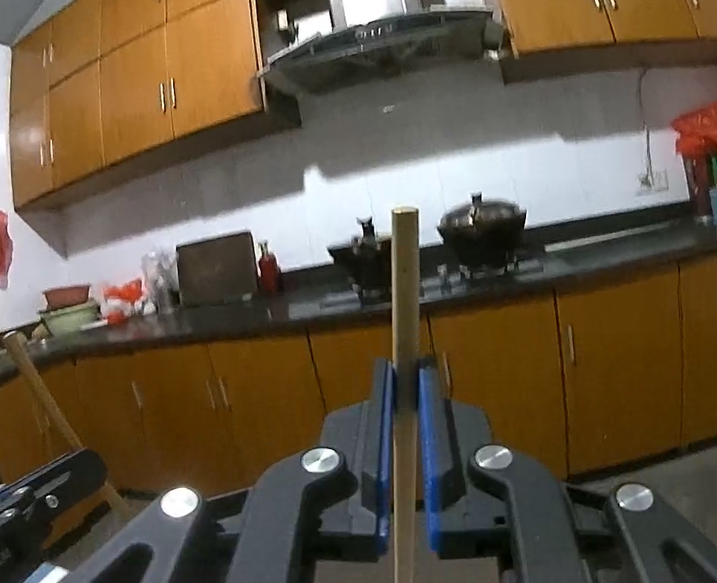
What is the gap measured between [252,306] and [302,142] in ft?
2.439

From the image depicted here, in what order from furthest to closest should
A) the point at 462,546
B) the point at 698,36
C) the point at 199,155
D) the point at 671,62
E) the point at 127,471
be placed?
the point at 199,155 > the point at 127,471 > the point at 671,62 > the point at 698,36 > the point at 462,546

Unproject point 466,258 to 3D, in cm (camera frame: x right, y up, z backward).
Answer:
(37.4, 11.4, -155.6)

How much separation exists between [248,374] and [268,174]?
0.936 metres

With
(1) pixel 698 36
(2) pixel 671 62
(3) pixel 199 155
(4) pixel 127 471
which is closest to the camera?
(1) pixel 698 36

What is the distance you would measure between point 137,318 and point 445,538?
2.248 meters

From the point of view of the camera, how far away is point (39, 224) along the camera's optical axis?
7.117ft

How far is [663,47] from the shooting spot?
126.9 centimetres

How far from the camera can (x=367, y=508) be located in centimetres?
7.2

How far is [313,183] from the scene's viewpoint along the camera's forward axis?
1947 mm

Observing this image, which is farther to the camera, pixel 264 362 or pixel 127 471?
pixel 127 471

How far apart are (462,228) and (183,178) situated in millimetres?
1413

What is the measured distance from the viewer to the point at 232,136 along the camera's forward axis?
183.3 centimetres

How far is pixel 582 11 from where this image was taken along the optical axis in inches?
48.82

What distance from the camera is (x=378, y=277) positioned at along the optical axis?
5.196ft

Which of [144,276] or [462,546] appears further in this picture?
[144,276]

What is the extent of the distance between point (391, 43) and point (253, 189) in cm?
92.9

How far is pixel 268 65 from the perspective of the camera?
4.788 feet

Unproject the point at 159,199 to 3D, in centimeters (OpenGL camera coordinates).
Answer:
(-102.7, 44.9, -214.9)

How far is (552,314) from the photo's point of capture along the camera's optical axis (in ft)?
4.138

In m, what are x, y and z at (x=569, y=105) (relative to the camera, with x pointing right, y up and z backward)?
(0.872, 0.773, -1.645)

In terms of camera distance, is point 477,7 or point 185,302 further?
point 185,302

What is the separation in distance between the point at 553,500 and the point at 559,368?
1363mm
